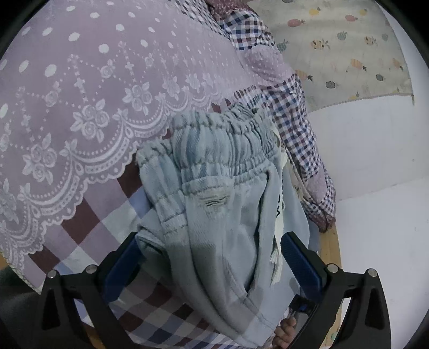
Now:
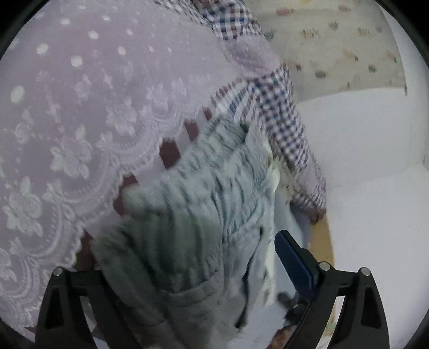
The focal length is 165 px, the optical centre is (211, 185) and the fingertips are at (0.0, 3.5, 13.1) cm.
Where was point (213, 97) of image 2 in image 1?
[227, 97]
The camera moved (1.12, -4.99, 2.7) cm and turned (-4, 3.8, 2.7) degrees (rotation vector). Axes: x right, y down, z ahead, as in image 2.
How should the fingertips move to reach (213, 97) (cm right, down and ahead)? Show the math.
In image 1: (227, 97)
Lens distortion: too large to triangulate
Depth by eye ≈ 28.3 cm
Right of the camera ≈ 0.3 cm
Down from the camera ≈ -17.0 cm
Offset = (right, down, depth) - fingertips = (0.3, -17.0, 28.3) - (0.0, 3.5, 13.1) = (0.3, -20.5, 15.2) cm
Between the fingers? no
